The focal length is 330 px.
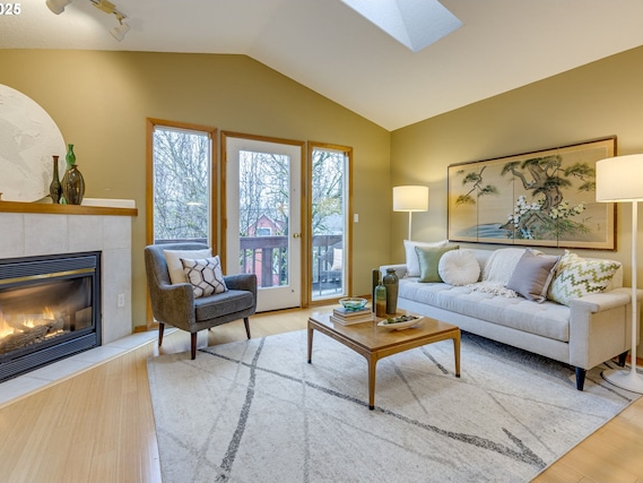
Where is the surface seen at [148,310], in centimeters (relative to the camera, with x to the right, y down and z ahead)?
(-170, 68, 335)

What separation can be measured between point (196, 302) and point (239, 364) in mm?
592

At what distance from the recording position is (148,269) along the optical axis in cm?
278

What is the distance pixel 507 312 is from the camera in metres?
2.46

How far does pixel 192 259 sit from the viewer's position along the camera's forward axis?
298cm

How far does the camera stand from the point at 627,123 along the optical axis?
2.52 metres

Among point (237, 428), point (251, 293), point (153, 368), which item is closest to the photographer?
point (237, 428)

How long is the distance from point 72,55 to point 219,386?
10.0 ft

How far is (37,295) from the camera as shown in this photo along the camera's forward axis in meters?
2.58

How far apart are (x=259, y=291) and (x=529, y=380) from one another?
2.78m

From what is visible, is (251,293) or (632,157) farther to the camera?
(251,293)

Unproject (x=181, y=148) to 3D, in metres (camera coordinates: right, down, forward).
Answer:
(-1.48, -0.98, 3.58)

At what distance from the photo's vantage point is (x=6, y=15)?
93.9 inches

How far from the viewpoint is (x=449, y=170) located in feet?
13.1

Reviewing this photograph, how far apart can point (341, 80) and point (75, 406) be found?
3785 millimetres

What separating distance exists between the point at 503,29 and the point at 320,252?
2971mm

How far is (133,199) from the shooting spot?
3.26 m

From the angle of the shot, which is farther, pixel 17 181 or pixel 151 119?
pixel 151 119

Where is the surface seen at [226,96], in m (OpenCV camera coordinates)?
(-1.04, -1.59, 3.69)

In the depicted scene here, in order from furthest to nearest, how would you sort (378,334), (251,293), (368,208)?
(368,208)
(251,293)
(378,334)

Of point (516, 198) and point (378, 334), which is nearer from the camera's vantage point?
point (378, 334)

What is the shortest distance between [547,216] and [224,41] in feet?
11.7

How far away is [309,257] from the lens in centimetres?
424
